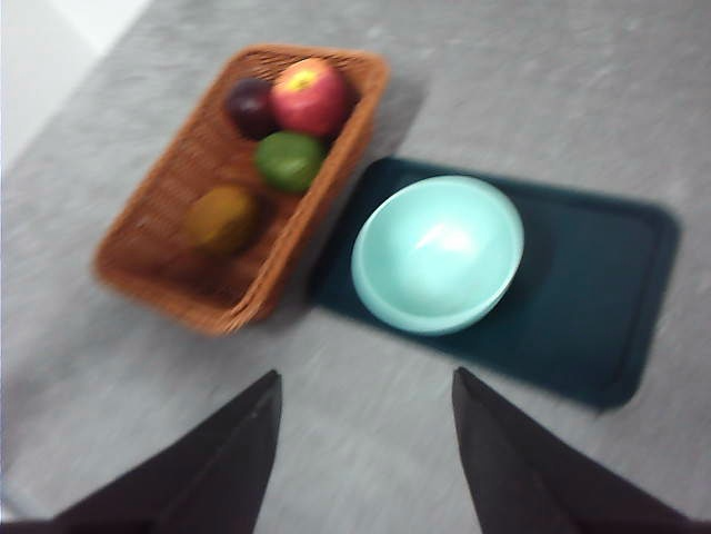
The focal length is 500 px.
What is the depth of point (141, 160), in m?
0.618
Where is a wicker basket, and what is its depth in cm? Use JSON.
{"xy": [147, 258], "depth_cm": 49.9}
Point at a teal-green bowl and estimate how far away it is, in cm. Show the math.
Pixel: (438, 250)
Edge pixels: (399, 329), (474, 178)
Apparent span = √((474 − 399)² + (329 − 178)²) = 169 px
Physical span ≈ 12.8 cm
Distance = focal length × physical span ÷ apparent span = 500 × 12.8 ÷ 169 = 37.9 cm
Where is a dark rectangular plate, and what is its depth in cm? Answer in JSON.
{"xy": [569, 330], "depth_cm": 36.4}
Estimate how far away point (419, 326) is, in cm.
34.7
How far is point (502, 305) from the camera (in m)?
0.389
